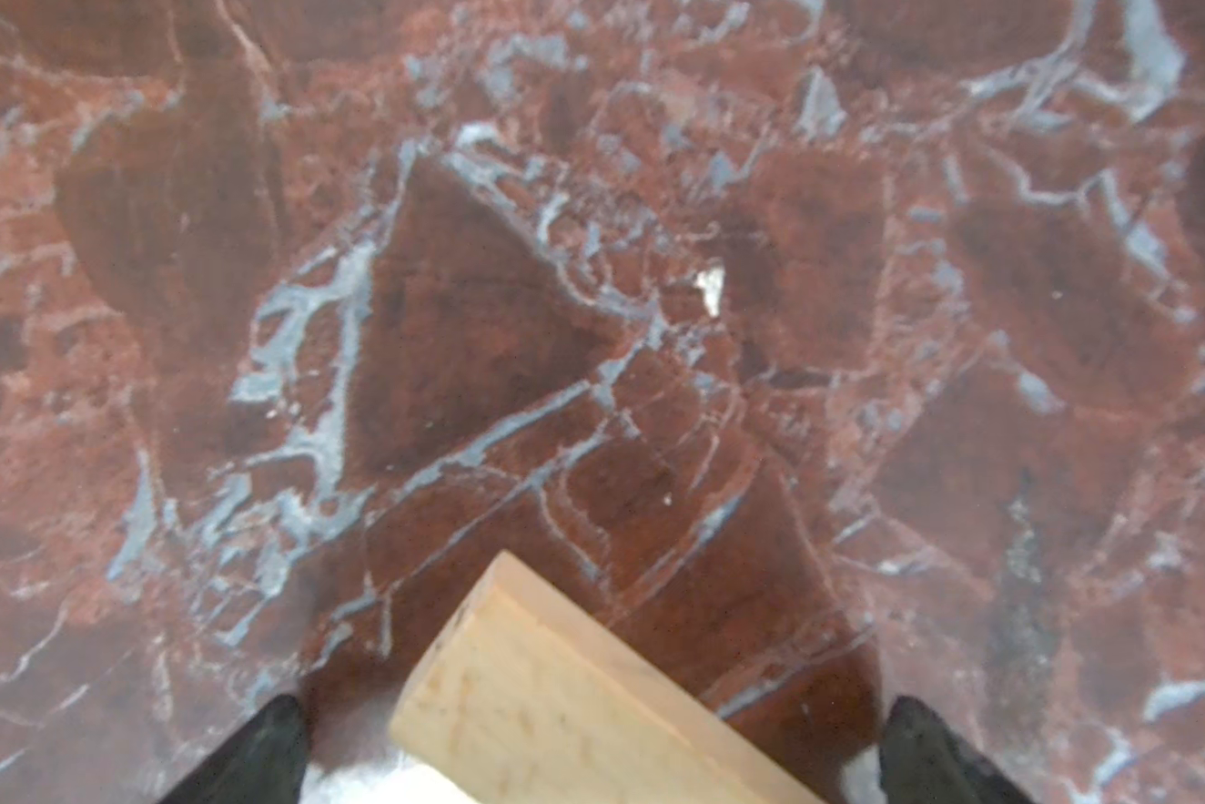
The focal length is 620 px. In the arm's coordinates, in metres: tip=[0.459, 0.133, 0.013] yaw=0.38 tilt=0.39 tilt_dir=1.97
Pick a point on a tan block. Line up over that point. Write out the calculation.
Tan block: at (644, 797)
Spot straight below the gripper: (582, 724)
Gap right in the picture ~ 0.008 m
Gap up in the picture ~ -0.004 m
Picture right, in the arm's axes = (cos(yaw), sin(yaw)) = (cos(0.38), sin(0.38)) = (0.929, 0.371)
Picture up, in the arm's axes = (-sin(yaw), cos(yaw)) = (-0.371, 0.929)
Move = gap right * picture right + gap up * picture up = 0.008 * (0.929, 0.371) + (-0.004) * (-0.371, 0.929) = (0.009, -0.001) m
New position = tip + move = (0.459, 0.133) + (0.009, -0.001) = (0.468, 0.132) m
Distance to move = sqrt(0.009**2 + (-0.001)**2) = 0.009 m
Lined up before moving (within 0.02 m)? 0.009 < 0.02, so yes
